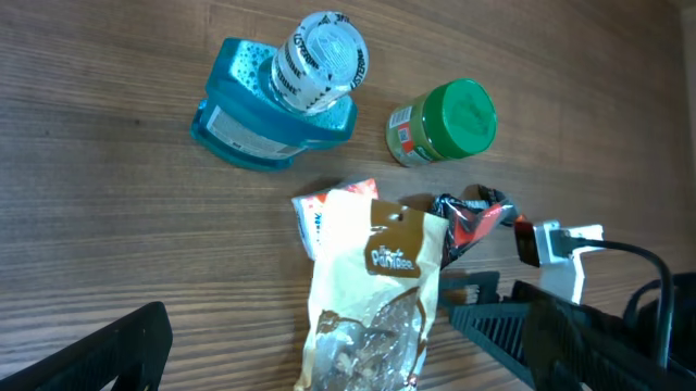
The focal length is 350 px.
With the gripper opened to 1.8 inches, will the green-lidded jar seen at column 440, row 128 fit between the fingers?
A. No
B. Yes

A. No

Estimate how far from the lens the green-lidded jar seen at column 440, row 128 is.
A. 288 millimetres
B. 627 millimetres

A. 288 millimetres

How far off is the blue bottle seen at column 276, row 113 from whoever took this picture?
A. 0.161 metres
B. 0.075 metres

A. 0.161 metres

